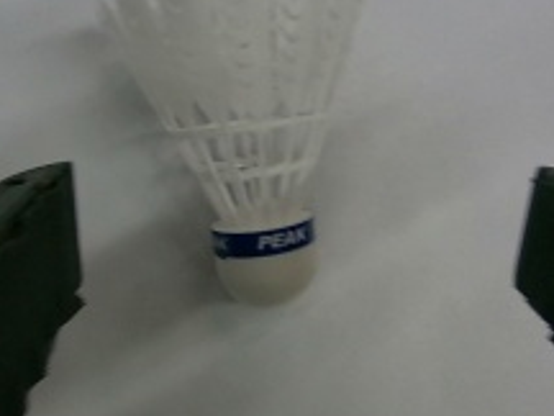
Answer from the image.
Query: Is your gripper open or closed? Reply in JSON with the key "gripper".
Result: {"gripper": "open"}
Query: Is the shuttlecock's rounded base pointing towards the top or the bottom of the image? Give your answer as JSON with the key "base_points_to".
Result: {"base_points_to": "bottom"}
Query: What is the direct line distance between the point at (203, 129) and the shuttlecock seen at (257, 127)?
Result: About 12 millimetres
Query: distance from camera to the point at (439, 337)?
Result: About 165 millimetres
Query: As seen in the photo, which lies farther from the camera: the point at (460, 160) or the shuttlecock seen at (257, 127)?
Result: The point at (460, 160)
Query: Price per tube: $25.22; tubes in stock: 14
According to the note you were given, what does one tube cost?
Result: $25.22 per tube
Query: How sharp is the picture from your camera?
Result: The picture is rather soft and blurry, with little fine detail.
